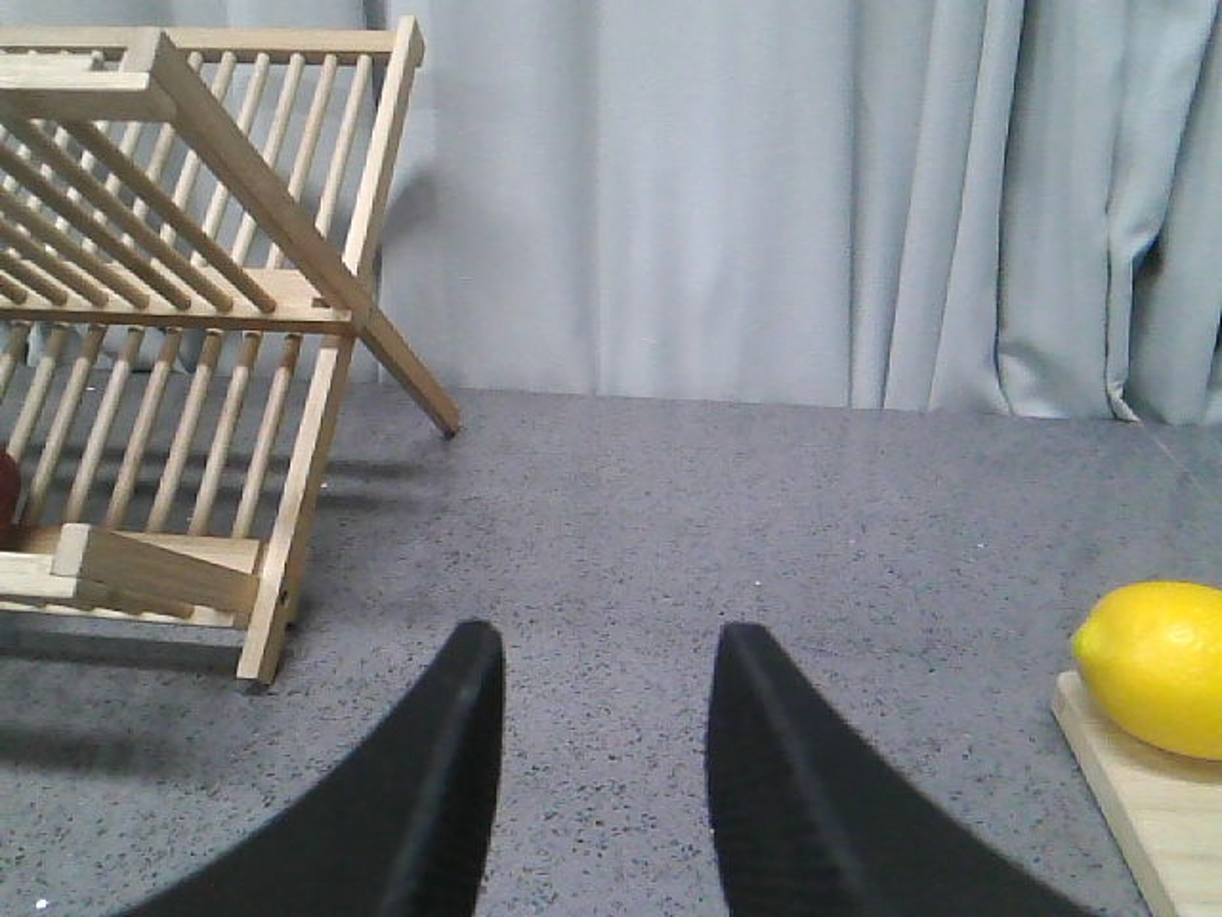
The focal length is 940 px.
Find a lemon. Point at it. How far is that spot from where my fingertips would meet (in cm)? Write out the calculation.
Where the fingertips would meet: pixel (609, 688), depth: about 11.6 cm
Lemon: pixel (1148, 648), depth: about 34.8 cm
Ahead = object depth - fingertip depth = 34.8 - 11.6 = 23.2 cm
Right of the fingertips: about 19.7 cm
Down from the fingertips: about 5.1 cm
Straight-line distance = sqrt(ahead^2 + right^2 + down^2) = sqrt(23.2^2 + 19.7^2 + 5.1^2) = 30.9 cm
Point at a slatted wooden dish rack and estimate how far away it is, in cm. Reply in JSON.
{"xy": [163, 214], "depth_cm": 39.1}
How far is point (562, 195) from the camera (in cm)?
69.3
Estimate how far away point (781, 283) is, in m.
0.695
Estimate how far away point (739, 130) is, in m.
0.656
